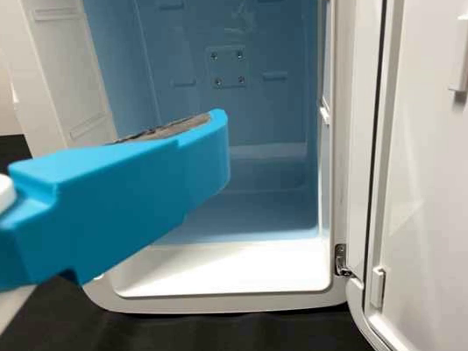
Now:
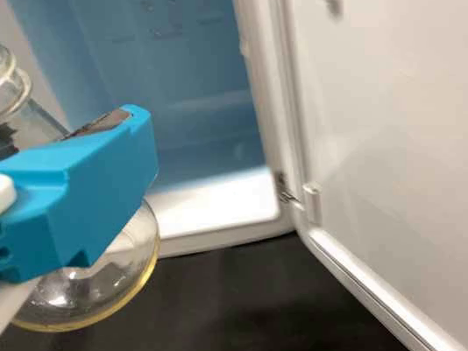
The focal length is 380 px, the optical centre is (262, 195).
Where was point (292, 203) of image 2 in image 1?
[348, 278]
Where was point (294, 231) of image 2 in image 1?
[343, 306]
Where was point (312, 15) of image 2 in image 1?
[425, 97]
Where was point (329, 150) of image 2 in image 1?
[413, 234]
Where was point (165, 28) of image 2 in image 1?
[229, 79]
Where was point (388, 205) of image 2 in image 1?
out of view
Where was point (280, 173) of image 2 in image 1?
[340, 244]
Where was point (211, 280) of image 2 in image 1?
[247, 349]
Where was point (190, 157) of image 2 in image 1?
[232, 206]
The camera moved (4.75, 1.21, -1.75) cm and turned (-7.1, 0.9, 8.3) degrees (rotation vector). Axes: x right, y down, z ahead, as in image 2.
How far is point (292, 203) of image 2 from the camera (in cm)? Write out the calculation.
In image 1: (348, 278)
Lens distortion: small
Without the rotation = (348, 278) rotated by (7.1, -0.9, -8.3) degrees = (348, 217)
Parallax in x = 348 - 292 = 56 px
Pixels from centre = 348 - 262 = 86 px
Depth = (focal length × move right - pixels from centre × move ahead) / parallax = (380 × 4.75 - 86 × (-1.75)) / 56 = (1805 - (-150.5)) / 56 = 1955.5 / 56 = 34.9 cm
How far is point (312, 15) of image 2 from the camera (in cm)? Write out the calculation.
In image 1: (425, 97)
Lens distortion: small
Without the rotation = (425, 97) rotated by (7.1, -0.9, -8.3) degrees = (405, 22)
Parallax in x = 405 - 312 = 93 px
Pixels from centre = 405 - 262 = 143 px
Depth = (focal length × move right - pixels from centre × move ahead) / parallax = (380 × 4.75 - 143 × (-1.75)) / 93 = (1805 - (-250.25)) / 93 = 2055.25 / 93 = 22.1 cm
